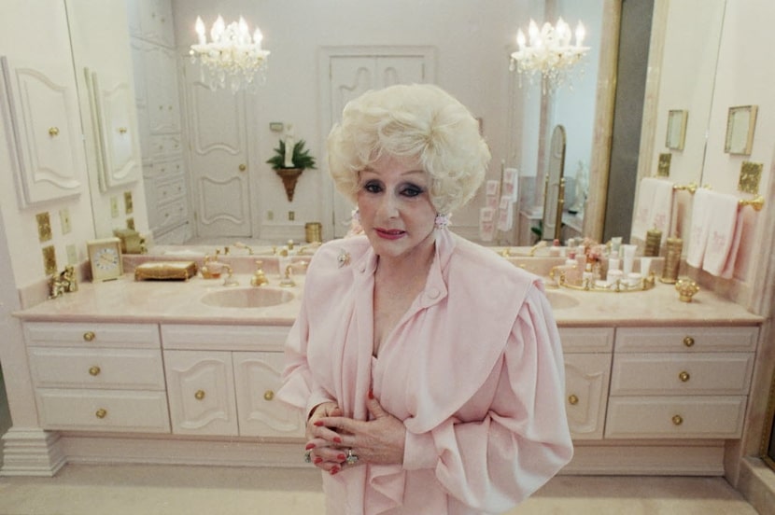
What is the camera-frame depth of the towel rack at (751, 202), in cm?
214.6
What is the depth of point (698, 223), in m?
2.414
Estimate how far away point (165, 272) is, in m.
2.701
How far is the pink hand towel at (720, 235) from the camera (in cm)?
227.1
